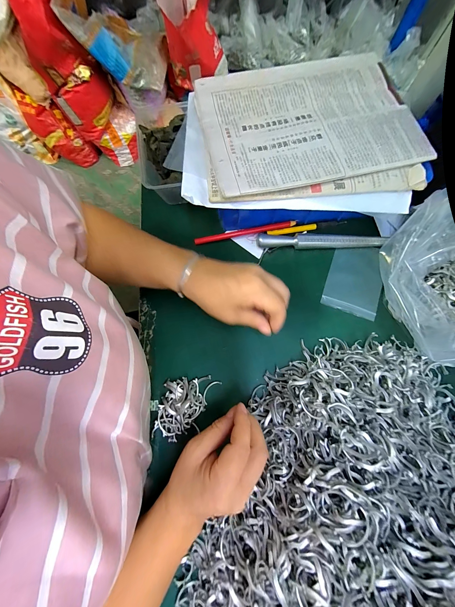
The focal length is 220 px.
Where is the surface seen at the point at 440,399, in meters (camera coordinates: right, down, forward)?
(0.283, 0.128, 0.295)

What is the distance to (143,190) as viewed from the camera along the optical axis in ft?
1.161

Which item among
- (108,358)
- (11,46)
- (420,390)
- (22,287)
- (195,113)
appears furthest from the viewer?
(11,46)

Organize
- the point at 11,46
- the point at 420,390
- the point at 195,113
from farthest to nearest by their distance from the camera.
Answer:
the point at 11,46
the point at 195,113
the point at 420,390

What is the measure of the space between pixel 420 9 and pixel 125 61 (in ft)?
4.532

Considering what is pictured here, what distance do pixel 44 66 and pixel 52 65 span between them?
0.154ft

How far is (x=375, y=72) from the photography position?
1.011 feet

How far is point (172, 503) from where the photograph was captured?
0.689ft

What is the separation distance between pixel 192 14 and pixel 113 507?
1583 mm

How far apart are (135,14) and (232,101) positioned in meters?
1.692

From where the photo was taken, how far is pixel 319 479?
0.219 m

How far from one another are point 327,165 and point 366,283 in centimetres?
18.2

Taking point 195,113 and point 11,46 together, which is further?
point 11,46

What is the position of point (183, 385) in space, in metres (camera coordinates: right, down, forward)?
(-0.058, 0.108, 0.293)

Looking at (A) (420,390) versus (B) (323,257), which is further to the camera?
(B) (323,257)

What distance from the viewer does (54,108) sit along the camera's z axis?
122.1 centimetres

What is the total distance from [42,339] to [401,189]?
0.398 m

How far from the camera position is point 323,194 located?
278 mm

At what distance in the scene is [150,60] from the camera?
3.389ft

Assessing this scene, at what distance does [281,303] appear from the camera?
0.774ft

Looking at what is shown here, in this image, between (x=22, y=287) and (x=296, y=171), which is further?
(x=296, y=171)

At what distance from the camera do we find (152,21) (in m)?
1.195

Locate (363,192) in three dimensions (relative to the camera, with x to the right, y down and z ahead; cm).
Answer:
(17.0, -13.8, 27.8)
